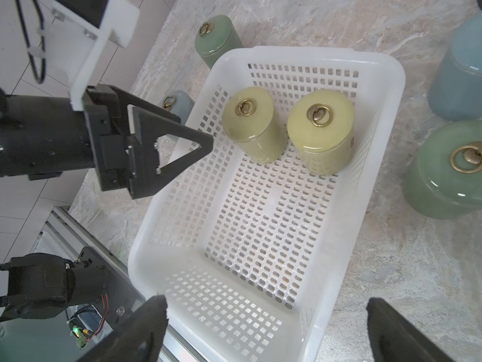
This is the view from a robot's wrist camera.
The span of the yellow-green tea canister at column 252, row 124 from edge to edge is 8 centimeters.
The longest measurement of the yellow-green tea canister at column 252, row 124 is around 12 centimeters.
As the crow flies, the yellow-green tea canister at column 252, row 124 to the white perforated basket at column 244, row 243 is 18 centimeters.
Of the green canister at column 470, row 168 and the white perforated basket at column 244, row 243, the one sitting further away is the white perforated basket.
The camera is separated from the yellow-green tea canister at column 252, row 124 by 29 centimeters.
